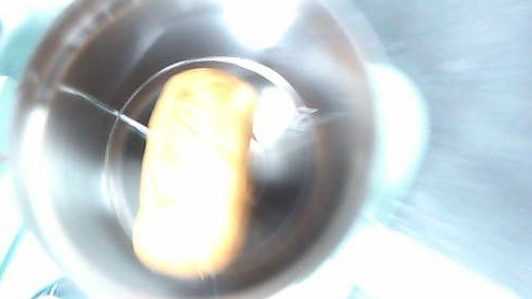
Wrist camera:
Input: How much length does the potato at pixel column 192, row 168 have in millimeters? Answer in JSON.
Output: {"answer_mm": 91}
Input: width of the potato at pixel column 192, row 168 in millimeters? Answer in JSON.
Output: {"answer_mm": 48}
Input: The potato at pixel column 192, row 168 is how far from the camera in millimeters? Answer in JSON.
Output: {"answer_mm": 201}
